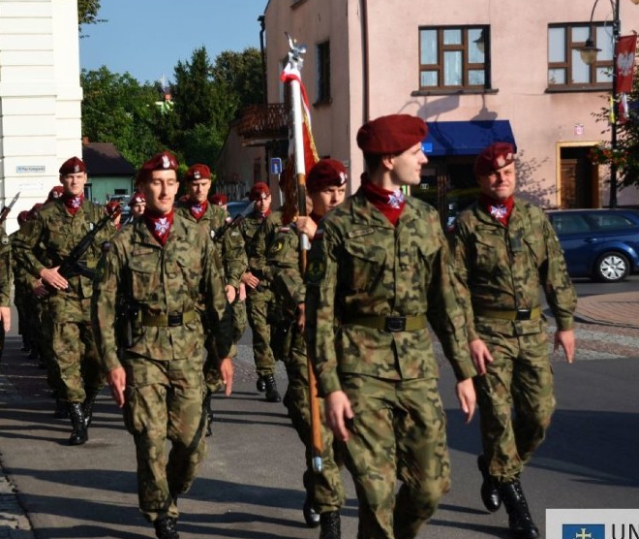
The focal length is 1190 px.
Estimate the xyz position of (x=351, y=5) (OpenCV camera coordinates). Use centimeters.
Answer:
(96, -778, 3488)

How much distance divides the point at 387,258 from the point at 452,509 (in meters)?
2.45

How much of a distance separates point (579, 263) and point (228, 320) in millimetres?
18293

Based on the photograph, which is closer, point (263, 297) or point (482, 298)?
point (482, 298)

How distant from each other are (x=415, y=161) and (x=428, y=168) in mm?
29903

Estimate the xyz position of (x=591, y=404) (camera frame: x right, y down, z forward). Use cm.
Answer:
(230, 114, 1007)

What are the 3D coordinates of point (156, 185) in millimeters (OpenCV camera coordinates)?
(-814, -418, 5929)

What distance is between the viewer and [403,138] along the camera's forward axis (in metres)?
4.71

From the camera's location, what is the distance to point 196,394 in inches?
234

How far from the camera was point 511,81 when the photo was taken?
3458 cm

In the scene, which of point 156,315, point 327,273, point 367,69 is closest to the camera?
point 327,273

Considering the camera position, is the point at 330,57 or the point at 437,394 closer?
the point at 437,394

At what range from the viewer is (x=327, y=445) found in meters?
6.15

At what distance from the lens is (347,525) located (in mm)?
6428

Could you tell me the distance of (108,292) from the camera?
5.90m

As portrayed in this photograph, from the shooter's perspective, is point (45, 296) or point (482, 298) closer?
point (482, 298)

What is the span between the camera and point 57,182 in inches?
1006

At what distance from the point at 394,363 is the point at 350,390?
203mm

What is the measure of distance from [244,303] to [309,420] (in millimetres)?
4917

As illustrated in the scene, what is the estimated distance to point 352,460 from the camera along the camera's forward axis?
4651 millimetres

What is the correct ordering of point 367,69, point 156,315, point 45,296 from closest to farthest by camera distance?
point 156,315
point 45,296
point 367,69

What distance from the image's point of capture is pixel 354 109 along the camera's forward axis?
3530 cm

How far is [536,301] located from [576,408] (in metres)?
3.89
